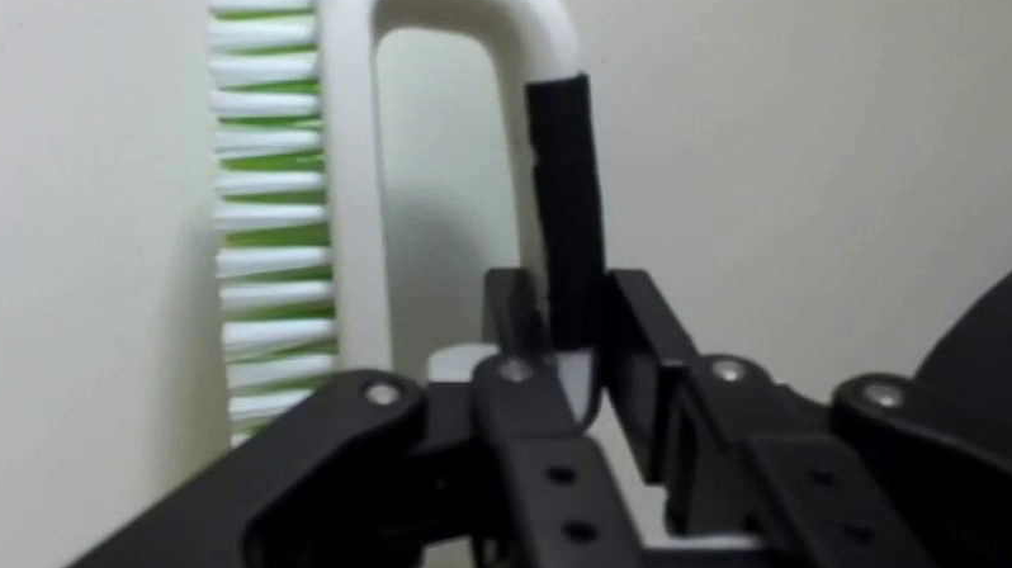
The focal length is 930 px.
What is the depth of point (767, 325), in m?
0.202
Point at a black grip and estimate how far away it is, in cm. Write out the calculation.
Position in the image: (559, 100)
Edge pixels: (556, 81), (583, 346)
Apparent size = √((583 − 556)² + (346 − 81)²) = 266 px
True size ≈ 4.5 cm
Distance = focal length × true size ÷ apparent size = 930 × 4.5 ÷ 266 = 15.7 cm
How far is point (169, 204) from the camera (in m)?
0.196
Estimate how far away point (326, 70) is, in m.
0.149
